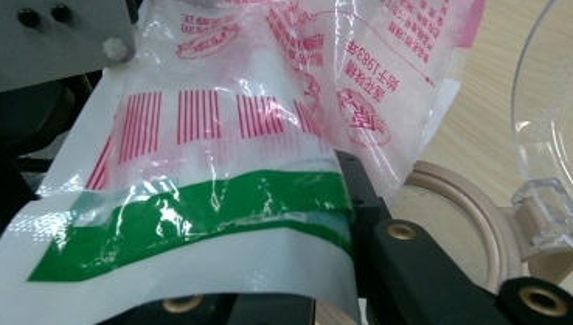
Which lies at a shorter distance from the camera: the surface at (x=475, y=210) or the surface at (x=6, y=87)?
surface at (x=6, y=87)
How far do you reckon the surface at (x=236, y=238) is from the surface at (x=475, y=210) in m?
0.100
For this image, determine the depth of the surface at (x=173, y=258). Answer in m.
0.061
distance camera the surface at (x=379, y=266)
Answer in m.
0.069
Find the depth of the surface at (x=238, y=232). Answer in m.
0.064
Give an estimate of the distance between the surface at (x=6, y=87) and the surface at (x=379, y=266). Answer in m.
0.098
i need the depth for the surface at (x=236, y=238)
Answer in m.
0.064
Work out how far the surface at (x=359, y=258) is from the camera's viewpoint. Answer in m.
0.079
